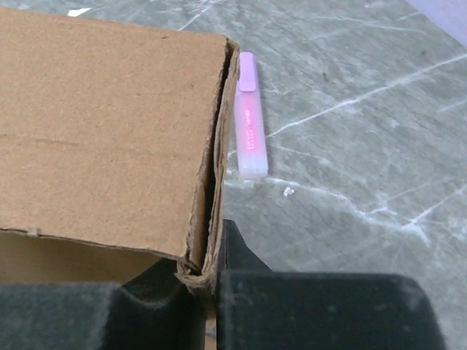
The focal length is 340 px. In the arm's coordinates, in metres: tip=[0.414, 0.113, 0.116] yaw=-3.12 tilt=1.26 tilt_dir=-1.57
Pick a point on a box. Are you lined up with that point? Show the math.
Box: pixel (61, 113)
Going straight down, the gripper lands at: (216, 227)
Gap right in the image: about -0.039 m
Gap up in the image: about 0.005 m
Image right, in the arm's axes = (cos(yaw), sin(yaw)) = (cos(-3.12), sin(-3.12)) = (-1.000, -0.022)
Image up, in the arm's axes = (-sin(yaw), cos(yaw)) = (0.022, -1.000)
Move = gap right * image right + gap up * image up = -0.039 * (-1.000, -0.022) + 0.005 * (0.022, -1.000) = (0.039, -0.004) m
Target = tip + move = (0.414, 0.113) + (0.039, -0.004) = (0.453, 0.109) m
Length of the move = sqrt(0.039^2 + (-0.004)^2) = 0.039 m
Lined up (within 0.02 m)? 0.039 >= 0.02, so no
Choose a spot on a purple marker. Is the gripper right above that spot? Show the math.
Purple marker: pixel (249, 132)
Going straight down, the gripper lands at: (216, 227)
Gap right in the image: about 0.028 m
Gap up in the image: about 0.104 m
Image right, in the arm's axes = (cos(yaw), sin(yaw)) = (cos(-3.12), sin(-3.12)) = (-1.000, -0.022)
Image up, in the arm's axes = (-sin(yaw), cos(yaw)) = (0.022, -1.000)
Move = gap right * image right + gap up * image up = 0.028 * (-1.000, -0.022) + 0.104 * (0.022, -1.000) = (-0.026, -0.105) m
Target = tip + move = (0.414, 0.113) + (-0.026, -0.105) = (0.388, 0.008) m
Length of the move = sqrt((-0.026)^2 + (-0.105)^2) = 0.108 m
Lined up (within 0.02 m)? 0.108 >= 0.02, so no
